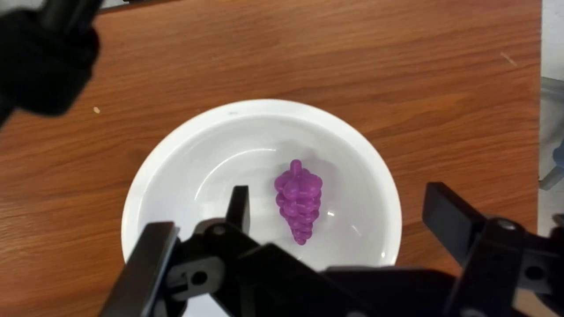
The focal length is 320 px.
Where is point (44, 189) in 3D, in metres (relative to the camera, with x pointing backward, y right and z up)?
(-0.286, -0.211, -0.026)

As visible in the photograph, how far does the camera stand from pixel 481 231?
12.1 cm

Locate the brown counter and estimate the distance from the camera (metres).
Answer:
(65,167), 0.283 metres

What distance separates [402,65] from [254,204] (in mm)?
183

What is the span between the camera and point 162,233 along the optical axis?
111mm

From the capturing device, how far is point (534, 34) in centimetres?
29.3

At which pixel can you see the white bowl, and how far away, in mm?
(238, 172), 291 mm

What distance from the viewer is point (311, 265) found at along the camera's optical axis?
0.310 metres

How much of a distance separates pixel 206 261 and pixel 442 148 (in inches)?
10.79

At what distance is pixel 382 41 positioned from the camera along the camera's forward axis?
0.925ft

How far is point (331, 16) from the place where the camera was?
27.3cm

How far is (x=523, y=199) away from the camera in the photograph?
33.3 centimetres

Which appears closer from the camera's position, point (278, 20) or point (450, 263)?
point (278, 20)

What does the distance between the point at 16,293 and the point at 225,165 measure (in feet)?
0.779

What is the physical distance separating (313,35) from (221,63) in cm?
8.1

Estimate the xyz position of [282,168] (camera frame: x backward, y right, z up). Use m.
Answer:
(-0.294, -0.001, -0.008)

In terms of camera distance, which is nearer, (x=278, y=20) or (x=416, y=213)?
(x=278, y=20)

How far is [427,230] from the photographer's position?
0.333 m

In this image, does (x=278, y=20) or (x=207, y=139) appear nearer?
(x=207, y=139)
